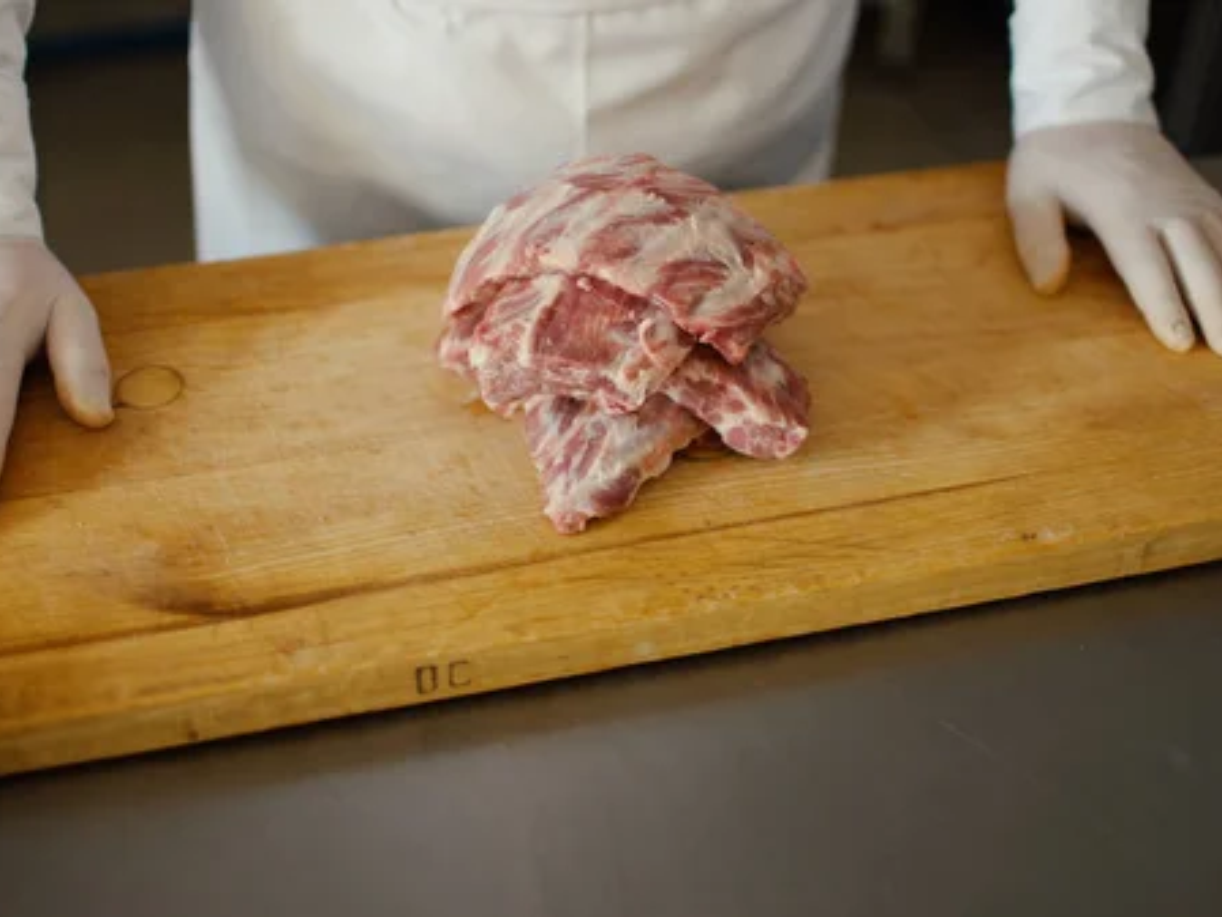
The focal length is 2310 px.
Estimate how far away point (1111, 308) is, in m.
1.299
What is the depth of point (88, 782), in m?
1.053
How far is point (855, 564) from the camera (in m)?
1.117
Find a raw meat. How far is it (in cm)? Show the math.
Pixel: (624, 330)
Opposite edges: (466, 251), (806, 420)
Span in pixels = √((806 - 466)² + (420 - 251)²) = 380 px
Actual span ≈ 19.1 cm
Depth = focal length × actual span / span in pixels = 2310 × 19.1 / 380 = 116.1 cm
